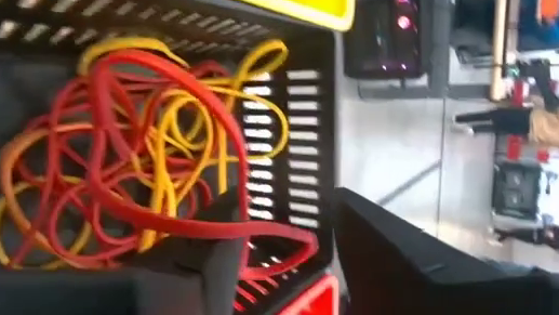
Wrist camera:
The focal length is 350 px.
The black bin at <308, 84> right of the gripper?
Yes
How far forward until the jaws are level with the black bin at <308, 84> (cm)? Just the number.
6
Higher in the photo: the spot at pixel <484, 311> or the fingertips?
The fingertips
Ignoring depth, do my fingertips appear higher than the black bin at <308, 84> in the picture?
No
